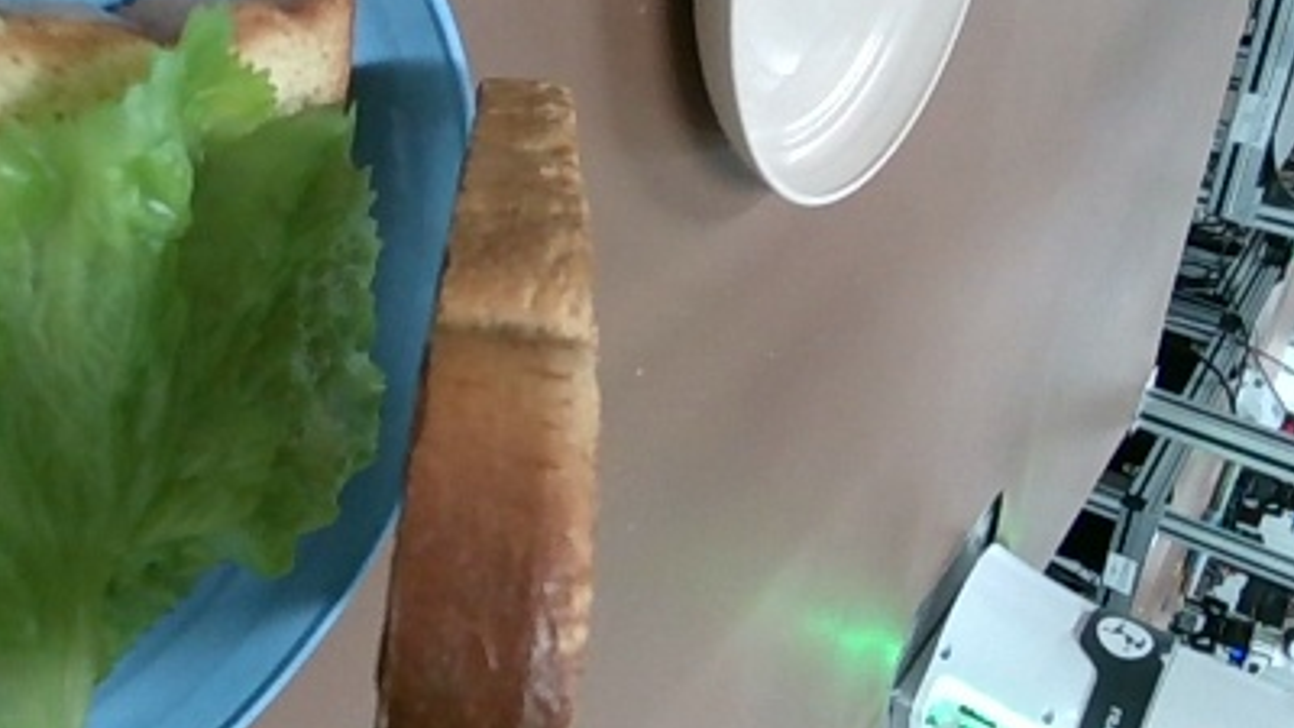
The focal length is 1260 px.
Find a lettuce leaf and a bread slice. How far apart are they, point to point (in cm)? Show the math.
Lettuce leaf: at (56, 376), depth ~ 17.5 cm
Bread slice: at (490, 609), depth ~ 11.0 cm
Gap in the image plane ~ 6.6 cm
Depth gap = 17.5 - 11.0 = 6.5 cm
Straight-line distance = sqrt(gap in the image plane**2 + depth gap**2) = sqrt(6.6**2 + 6.5**2) = 9.3 cm
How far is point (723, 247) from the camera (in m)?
0.44
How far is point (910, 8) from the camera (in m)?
0.47
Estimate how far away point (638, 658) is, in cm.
49.0
